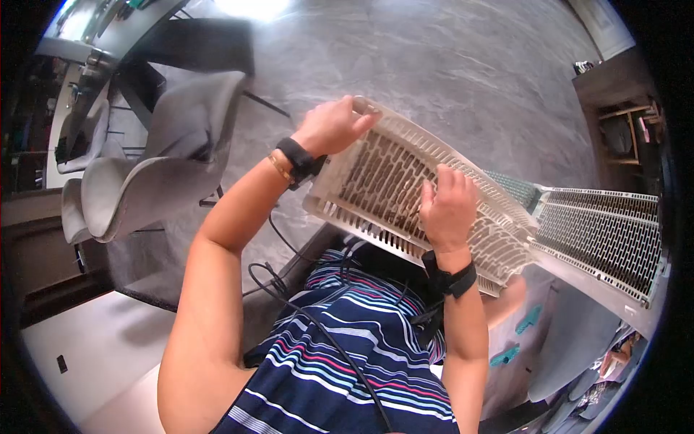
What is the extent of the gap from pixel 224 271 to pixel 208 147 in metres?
0.432

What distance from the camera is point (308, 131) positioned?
0.969 ft

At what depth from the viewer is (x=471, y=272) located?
0.902ft

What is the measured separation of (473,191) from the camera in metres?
0.290

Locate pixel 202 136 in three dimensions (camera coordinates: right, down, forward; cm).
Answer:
(-36.8, -19.6, 50.7)

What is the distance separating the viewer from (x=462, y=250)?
283 millimetres

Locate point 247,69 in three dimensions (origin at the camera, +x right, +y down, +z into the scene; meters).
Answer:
(-0.501, -0.775, 1.001)

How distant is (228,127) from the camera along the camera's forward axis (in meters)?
0.559

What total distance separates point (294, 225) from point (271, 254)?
0.649ft

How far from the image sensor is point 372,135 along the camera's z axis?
0.374 metres

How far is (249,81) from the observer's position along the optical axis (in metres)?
1.037

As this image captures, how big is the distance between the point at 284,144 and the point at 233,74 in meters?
0.510

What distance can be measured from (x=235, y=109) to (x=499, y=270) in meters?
0.826

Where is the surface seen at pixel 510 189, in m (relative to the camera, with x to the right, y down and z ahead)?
(0.506, -0.051, 0.499)

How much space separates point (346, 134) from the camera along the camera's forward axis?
29.6 cm

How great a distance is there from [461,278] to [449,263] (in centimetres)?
2.9

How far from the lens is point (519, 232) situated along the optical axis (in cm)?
41.3

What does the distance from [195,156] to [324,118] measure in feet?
1.317

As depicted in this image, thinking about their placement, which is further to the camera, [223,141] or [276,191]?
[223,141]

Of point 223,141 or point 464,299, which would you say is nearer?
point 464,299
